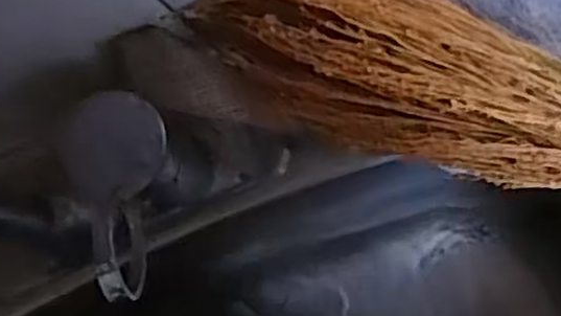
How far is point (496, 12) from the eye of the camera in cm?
36.7

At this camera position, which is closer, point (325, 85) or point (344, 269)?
point (325, 85)

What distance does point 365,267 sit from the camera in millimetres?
500

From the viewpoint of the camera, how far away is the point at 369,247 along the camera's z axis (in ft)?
1.643

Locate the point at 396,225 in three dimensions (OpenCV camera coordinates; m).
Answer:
(0.082, 0.047, 0.498)

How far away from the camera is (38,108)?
0.359 m

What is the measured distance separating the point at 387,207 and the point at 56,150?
220mm

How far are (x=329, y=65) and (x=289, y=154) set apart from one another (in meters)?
0.085

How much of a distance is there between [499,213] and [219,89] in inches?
8.74

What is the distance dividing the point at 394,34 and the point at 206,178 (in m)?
0.122

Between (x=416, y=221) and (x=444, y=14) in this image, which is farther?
(x=416, y=221)

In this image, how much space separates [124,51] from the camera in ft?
1.132

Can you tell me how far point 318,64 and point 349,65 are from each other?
14 mm

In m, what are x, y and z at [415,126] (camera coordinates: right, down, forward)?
(0.060, -0.014, 0.315)

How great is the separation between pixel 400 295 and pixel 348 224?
6.2 cm

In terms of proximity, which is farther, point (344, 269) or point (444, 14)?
point (344, 269)

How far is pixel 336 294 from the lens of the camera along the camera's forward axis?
19.72 inches

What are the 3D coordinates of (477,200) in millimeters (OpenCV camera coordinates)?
(133, 28, 473)

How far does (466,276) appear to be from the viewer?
481 mm

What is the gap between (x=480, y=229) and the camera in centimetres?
48.0

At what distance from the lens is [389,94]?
0.313 meters
